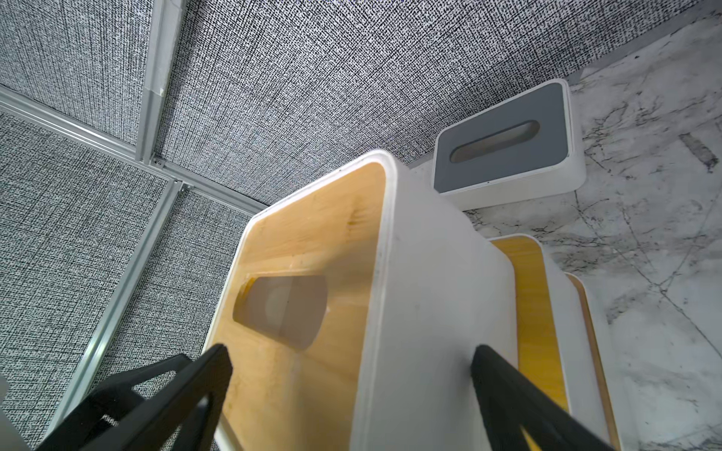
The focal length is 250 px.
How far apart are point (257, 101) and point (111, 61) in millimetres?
263

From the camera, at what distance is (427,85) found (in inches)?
17.18

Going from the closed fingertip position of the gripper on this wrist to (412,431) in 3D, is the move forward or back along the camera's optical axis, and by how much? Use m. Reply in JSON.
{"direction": "back", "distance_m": 0.022}

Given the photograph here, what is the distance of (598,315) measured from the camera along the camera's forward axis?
8.74 inches

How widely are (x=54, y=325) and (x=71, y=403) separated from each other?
0.486 ft

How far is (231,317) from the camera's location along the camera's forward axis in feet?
0.551

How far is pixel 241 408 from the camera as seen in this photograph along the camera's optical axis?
119mm

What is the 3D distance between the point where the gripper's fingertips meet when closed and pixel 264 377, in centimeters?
4.7

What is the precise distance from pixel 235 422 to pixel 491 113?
431mm

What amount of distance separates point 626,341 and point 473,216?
210mm

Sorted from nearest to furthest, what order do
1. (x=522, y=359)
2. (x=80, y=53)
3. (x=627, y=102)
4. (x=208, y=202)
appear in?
(x=522, y=359) → (x=627, y=102) → (x=80, y=53) → (x=208, y=202)

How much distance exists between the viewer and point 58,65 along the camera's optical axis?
1.598 ft

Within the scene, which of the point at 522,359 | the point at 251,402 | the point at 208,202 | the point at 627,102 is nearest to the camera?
the point at 251,402

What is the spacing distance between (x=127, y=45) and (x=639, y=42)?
0.766m

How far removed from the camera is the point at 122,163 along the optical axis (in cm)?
66.0

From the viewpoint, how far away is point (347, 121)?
1.716ft

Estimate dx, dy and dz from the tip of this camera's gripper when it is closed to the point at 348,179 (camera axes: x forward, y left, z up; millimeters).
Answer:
(17, 2, 67)

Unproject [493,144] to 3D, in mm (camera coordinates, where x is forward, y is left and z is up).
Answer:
(354, -200, 98)

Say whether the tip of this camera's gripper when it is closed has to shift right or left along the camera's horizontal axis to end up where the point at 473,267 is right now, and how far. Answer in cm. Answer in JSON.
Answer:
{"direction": "right", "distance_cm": 5.6}

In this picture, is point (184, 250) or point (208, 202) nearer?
point (184, 250)

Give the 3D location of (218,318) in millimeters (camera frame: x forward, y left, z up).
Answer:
(184, 98, -68)

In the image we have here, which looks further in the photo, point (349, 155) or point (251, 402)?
point (349, 155)

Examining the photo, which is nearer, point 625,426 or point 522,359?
point 522,359

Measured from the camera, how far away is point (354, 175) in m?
0.109

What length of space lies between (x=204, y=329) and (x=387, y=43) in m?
0.764

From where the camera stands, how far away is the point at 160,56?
40.4 cm

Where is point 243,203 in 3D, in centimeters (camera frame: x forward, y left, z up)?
(82.3, 35.2, 4.9)
